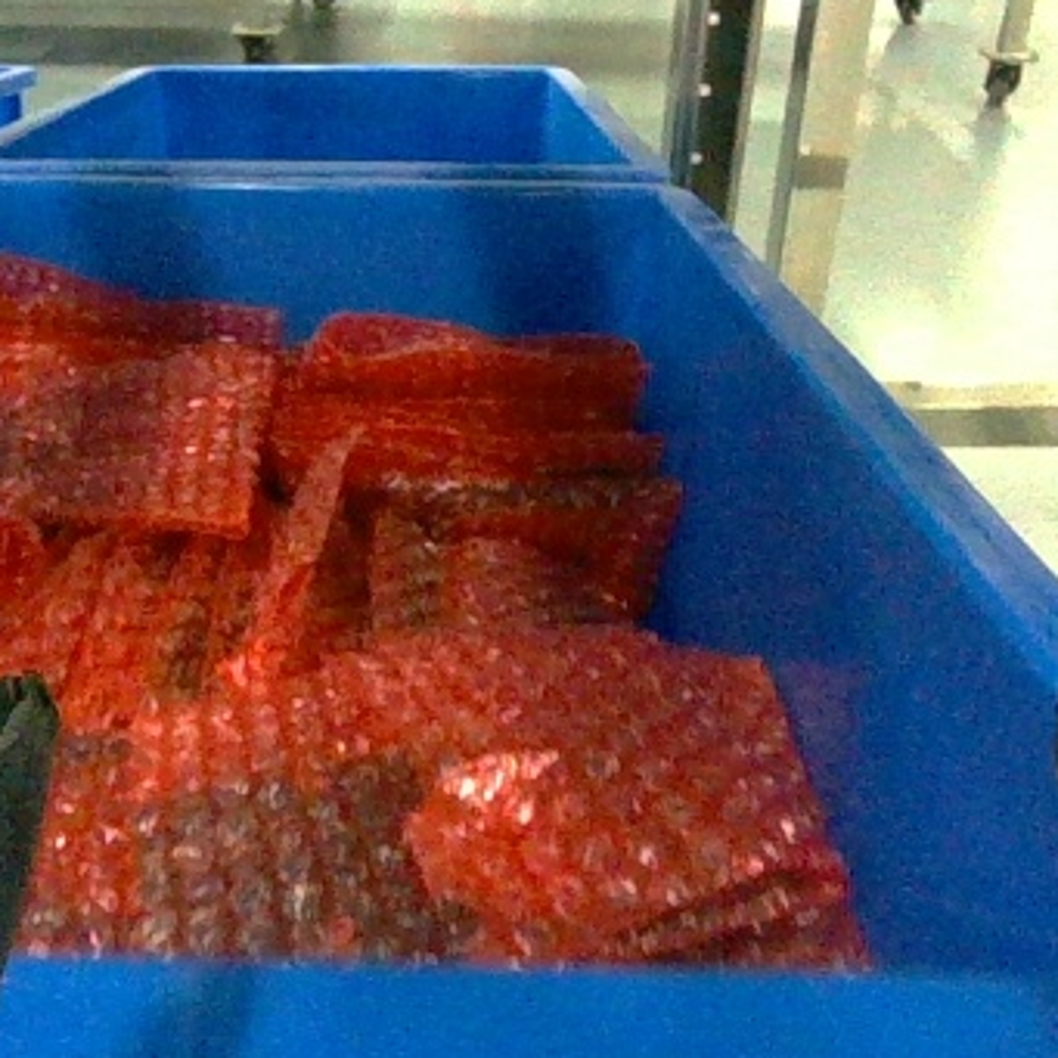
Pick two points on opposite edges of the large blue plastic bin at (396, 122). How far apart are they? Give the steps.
Real size ≈ 34.6 cm
Endpoints: (36, 118), (625, 125)
Apparent size = sqrt((625 - 36)^2 + (125 - 118)^2) = 589 px
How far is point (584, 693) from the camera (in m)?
0.297
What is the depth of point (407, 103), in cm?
100.0
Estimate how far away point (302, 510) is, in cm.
41.6
